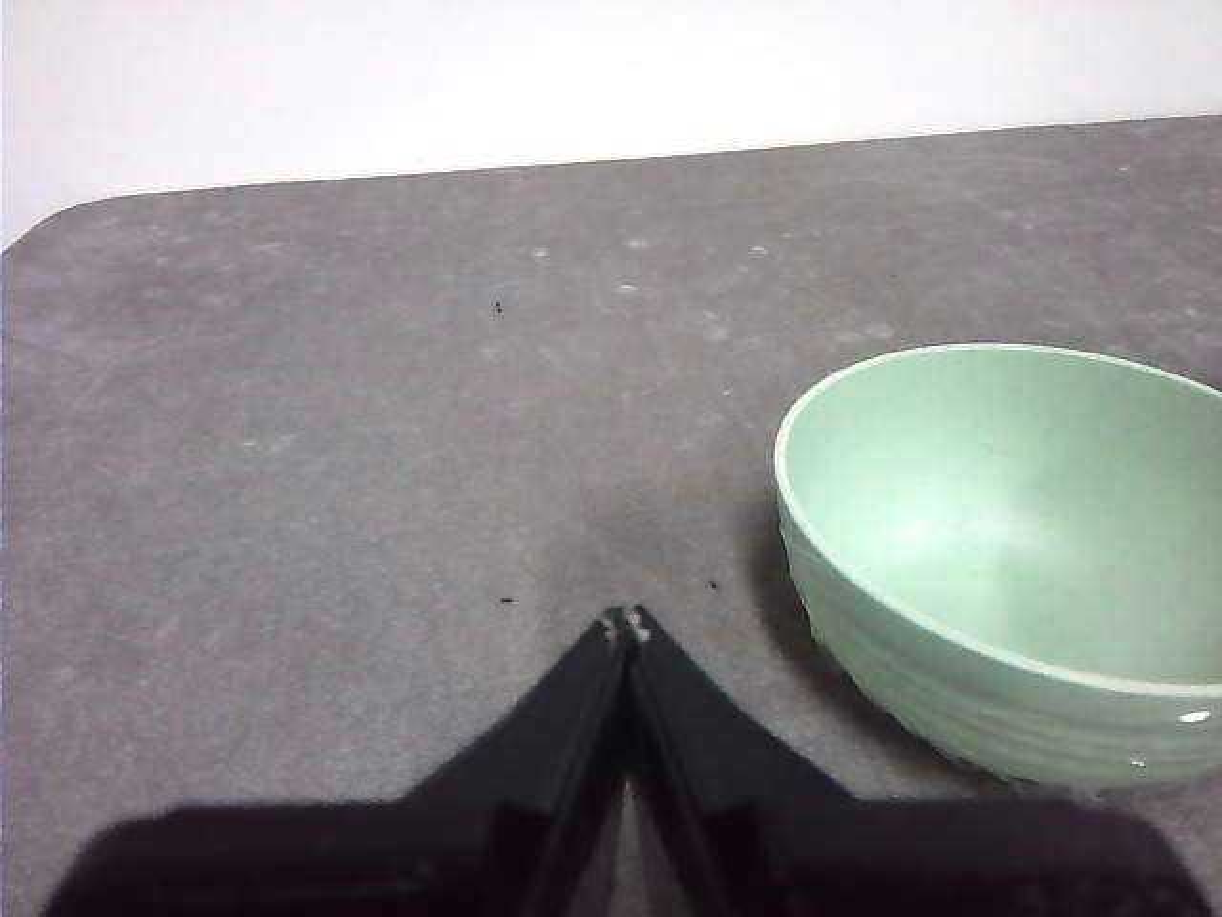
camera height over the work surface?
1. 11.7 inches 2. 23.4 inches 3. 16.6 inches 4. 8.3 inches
4
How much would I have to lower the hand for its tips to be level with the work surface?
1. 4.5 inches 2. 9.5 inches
1
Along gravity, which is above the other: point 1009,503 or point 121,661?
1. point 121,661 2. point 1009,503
2
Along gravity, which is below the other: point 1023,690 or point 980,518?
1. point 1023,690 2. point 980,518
2
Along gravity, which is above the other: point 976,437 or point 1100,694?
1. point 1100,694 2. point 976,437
1
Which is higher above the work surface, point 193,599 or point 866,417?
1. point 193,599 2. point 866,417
2
